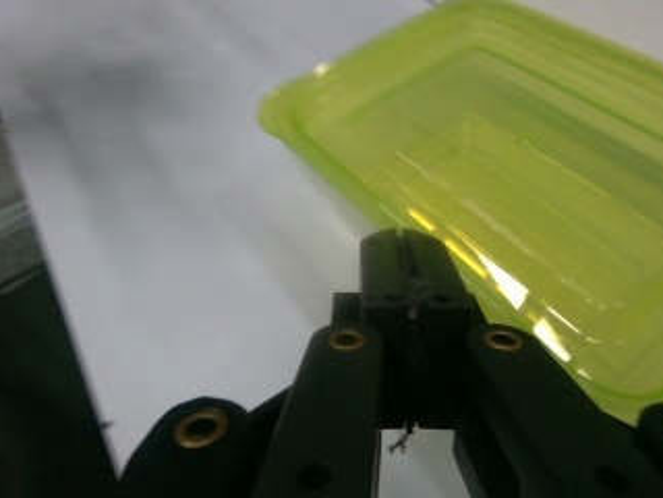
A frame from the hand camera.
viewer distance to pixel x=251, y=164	22 cm
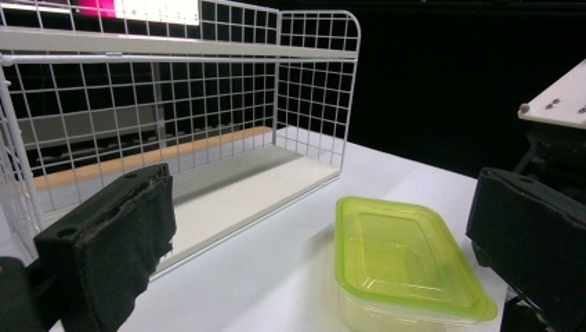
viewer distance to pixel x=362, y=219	33 cm
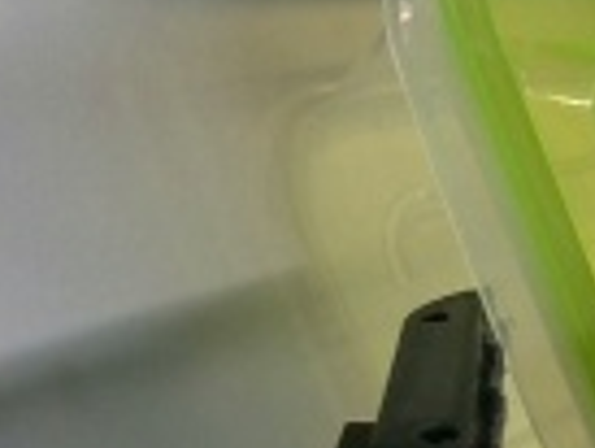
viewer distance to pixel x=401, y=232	15 cm
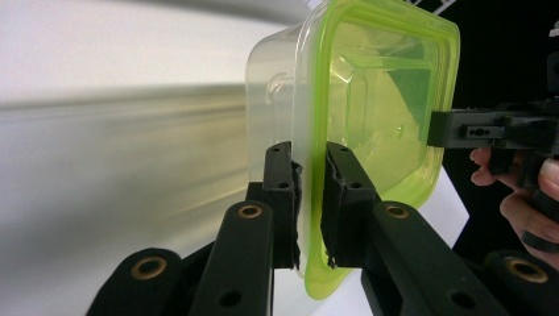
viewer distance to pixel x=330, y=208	9 cm
